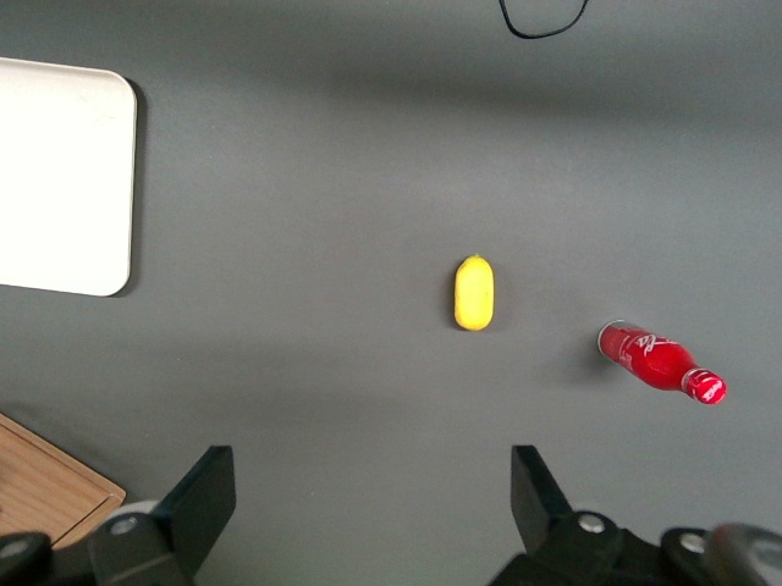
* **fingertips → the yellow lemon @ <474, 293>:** 39.2 centimeters.
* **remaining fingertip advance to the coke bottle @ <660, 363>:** 30.0 centimeters.
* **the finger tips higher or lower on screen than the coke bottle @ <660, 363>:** Lower.
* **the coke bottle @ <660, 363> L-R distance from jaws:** 26.6 centimeters to the right.
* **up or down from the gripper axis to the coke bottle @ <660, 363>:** Down.
